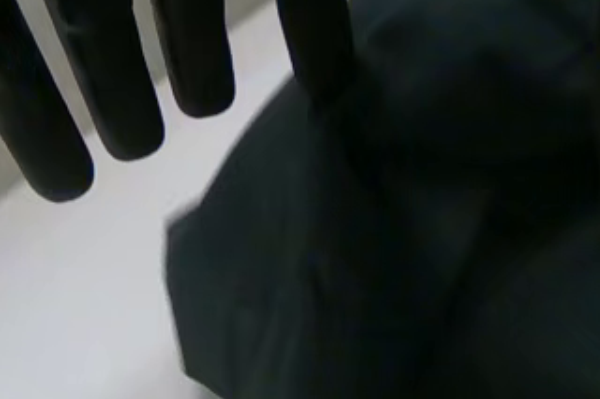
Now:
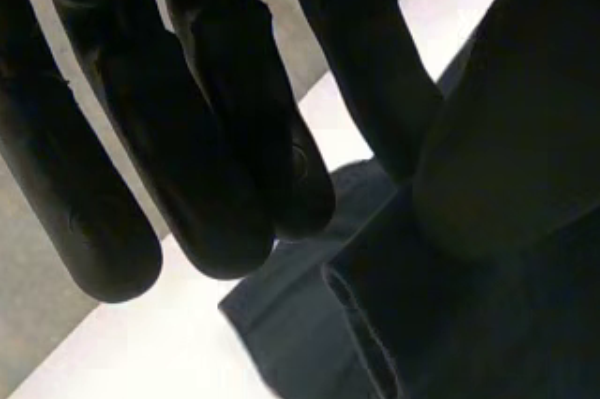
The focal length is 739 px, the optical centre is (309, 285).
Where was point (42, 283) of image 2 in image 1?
out of view
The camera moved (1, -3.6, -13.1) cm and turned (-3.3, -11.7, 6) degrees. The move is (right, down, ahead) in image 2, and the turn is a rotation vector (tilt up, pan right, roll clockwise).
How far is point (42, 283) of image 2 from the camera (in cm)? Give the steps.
Same point in image 1: out of view, so can't triangulate
Depth ≈ 79.9 cm
